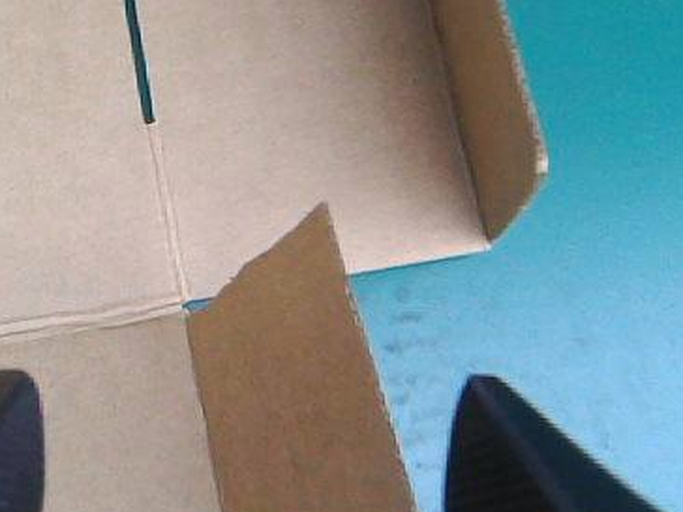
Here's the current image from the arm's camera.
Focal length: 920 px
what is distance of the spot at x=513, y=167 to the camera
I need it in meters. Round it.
0.30
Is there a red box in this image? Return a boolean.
False
